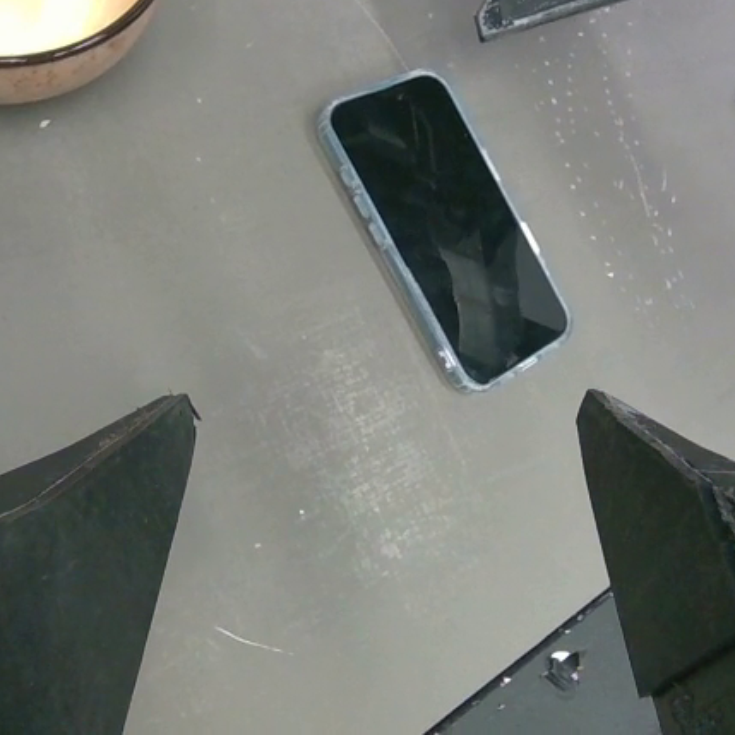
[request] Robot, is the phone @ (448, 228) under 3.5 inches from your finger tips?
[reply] no
